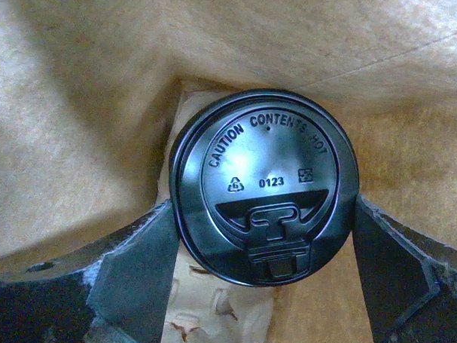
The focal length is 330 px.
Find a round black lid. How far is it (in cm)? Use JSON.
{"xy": [263, 176], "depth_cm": 11.7}
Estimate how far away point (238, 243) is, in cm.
11.6
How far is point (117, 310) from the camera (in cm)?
6.1
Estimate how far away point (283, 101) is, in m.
0.116
